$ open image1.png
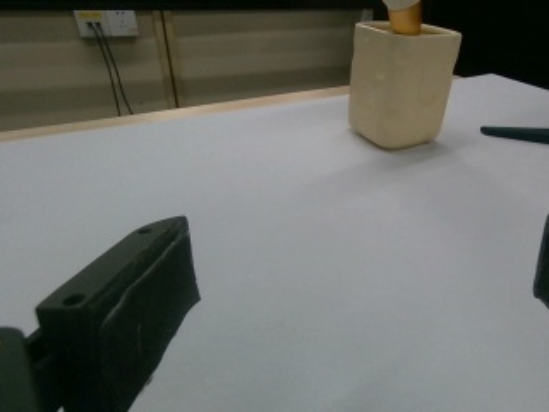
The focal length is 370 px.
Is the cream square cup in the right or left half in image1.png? right
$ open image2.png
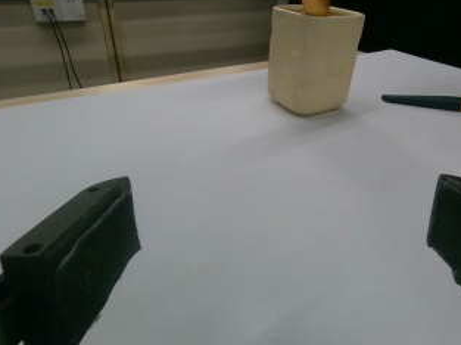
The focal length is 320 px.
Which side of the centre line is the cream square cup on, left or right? right
